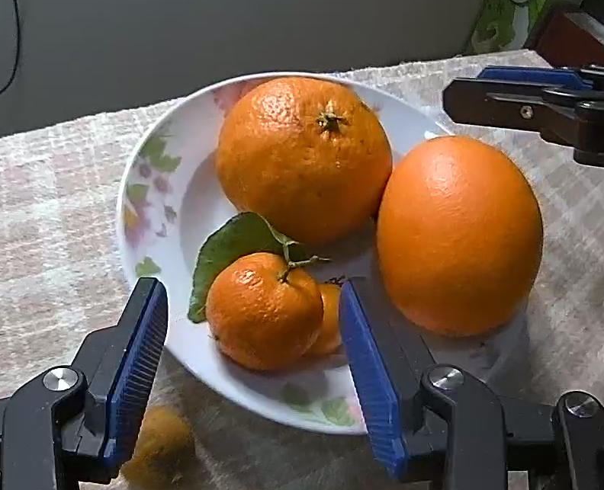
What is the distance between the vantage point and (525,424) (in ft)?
0.26

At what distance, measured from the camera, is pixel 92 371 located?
0.277 ft

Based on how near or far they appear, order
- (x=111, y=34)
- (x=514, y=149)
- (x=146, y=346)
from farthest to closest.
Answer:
(x=111, y=34) → (x=514, y=149) → (x=146, y=346)

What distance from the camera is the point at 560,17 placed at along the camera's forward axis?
2.322ft

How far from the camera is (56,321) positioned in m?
0.17

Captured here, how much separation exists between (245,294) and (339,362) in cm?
5.7

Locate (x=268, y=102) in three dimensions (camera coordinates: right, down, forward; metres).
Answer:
(-0.013, -0.056, 0.178)

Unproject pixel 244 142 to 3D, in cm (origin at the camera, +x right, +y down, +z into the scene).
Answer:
(-2.2, -3.9, 17.4)

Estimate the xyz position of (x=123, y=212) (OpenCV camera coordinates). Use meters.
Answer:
(-0.066, -0.011, 0.165)

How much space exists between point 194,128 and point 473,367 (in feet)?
0.52

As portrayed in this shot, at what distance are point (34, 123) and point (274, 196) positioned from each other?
0.49m

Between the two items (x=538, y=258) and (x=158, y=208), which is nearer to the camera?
(x=538, y=258)

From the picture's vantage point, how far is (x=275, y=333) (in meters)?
0.14

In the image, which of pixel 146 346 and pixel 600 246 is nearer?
pixel 146 346

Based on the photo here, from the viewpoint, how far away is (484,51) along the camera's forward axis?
0.84 meters

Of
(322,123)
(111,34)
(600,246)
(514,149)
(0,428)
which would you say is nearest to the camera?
(0,428)

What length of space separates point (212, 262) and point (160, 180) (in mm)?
49

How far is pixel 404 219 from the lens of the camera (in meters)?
0.16

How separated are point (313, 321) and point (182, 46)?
19.91 inches

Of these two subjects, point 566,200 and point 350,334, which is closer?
point 350,334

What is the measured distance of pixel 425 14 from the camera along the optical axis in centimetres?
73.0

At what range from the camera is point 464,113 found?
180 millimetres
